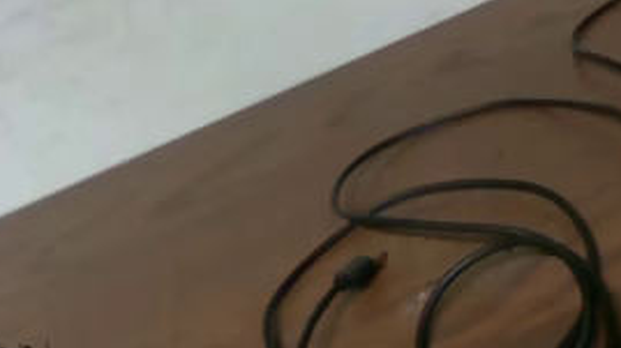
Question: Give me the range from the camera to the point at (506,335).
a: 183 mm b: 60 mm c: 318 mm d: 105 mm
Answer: c

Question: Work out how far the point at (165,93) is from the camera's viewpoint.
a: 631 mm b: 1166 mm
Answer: a

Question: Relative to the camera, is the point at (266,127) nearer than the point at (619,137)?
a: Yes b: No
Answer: b

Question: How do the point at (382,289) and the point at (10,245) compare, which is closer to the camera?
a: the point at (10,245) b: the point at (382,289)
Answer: b

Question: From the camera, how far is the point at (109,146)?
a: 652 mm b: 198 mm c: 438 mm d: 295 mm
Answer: a

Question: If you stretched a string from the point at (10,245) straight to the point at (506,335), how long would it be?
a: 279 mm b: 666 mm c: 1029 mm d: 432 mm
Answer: d

